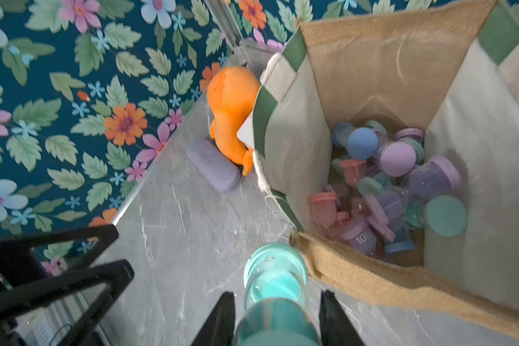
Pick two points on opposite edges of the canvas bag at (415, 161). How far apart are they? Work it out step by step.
Physical span ≈ 23.4 cm
Edges: (415, 11), (415, 309)
Span in the image = 309 - 11 = 298 px
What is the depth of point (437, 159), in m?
0.257
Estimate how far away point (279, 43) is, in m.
0.568
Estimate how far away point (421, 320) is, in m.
0.309
